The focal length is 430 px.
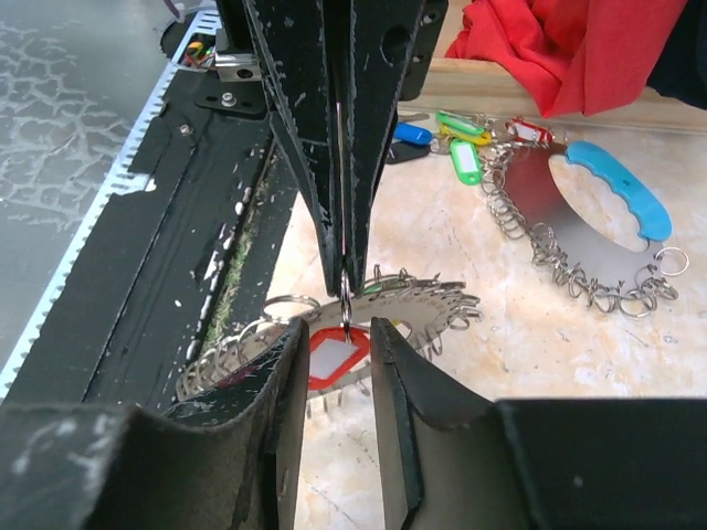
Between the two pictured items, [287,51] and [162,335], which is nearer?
[287,51]

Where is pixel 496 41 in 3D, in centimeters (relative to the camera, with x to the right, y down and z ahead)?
(12.9, -20.5, 38.8)

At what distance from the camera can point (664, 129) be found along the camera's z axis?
0.410 m

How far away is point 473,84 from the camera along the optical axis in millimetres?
385

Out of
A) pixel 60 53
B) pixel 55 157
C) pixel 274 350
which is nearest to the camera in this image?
pixel 274 350

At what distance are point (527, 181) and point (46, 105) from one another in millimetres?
457

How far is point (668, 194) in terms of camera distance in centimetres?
38.2

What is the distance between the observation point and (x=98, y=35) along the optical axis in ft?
1.496

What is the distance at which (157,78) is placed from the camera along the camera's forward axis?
0.432 meters

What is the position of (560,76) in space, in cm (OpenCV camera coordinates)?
(17.4, -16.1, 36.0)

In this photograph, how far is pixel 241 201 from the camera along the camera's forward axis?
37.5cm

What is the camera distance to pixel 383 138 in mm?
122

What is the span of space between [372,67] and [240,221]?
10.97 inches

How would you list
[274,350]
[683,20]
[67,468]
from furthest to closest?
[683,20]
[274,350]
[67,468]

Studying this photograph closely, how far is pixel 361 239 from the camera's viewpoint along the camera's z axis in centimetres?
13.7

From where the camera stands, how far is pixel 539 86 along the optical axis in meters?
0.366

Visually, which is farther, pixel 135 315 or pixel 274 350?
pixel 135 315

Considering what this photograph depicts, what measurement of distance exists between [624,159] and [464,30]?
203 mm

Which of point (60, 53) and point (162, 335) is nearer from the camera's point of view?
point (162, 335)

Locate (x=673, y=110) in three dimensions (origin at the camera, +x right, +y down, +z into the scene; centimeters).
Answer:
(29.0, -14.3, 38.8)

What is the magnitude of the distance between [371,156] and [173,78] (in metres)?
0.392

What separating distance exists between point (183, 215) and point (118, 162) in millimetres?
86

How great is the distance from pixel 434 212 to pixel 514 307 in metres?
0.102
